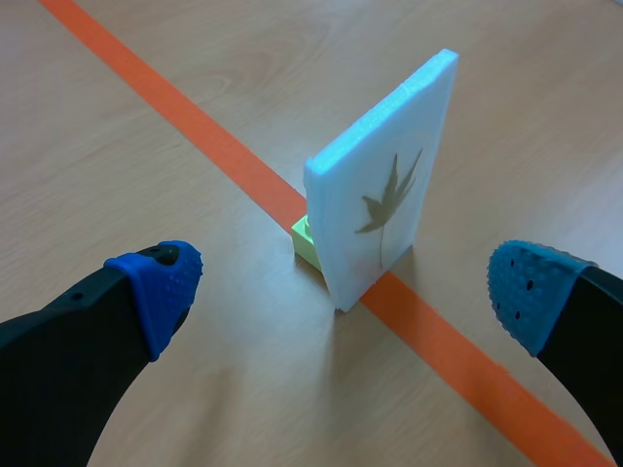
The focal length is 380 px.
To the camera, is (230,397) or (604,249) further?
(604,249)

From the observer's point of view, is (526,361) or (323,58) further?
(323,58)

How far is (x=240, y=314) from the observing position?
15.6 centimetres

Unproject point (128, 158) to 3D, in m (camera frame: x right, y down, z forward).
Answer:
(-0.096, -0.043, 0.196)

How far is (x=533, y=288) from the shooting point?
0.303 ft

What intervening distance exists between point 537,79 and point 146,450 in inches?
10.54

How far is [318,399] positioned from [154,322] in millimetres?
73

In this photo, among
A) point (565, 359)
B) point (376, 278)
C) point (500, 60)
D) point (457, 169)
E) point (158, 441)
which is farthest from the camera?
point (500, 60)

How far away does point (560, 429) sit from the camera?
134 millimetres

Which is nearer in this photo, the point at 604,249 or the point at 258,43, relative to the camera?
the point at 604,249

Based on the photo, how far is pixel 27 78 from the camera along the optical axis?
0.226 metres

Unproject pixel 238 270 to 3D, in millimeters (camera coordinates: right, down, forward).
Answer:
(-33, 13, 165)

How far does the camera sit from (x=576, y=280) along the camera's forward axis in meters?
0.080

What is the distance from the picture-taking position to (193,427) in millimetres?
136

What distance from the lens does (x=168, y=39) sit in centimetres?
24.2

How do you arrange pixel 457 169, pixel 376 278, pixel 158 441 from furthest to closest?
pixel 457 169 > pixel 376 278 > pixel 158 441

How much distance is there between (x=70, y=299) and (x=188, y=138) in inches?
5.68

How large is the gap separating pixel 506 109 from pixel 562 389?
146 millimetres

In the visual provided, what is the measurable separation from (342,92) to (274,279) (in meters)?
0.119

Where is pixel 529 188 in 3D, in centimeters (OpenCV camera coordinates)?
(10.4, -2.5, 18.4)

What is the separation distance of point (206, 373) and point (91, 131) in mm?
149

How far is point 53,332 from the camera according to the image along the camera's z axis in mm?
66

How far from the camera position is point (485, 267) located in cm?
16.4
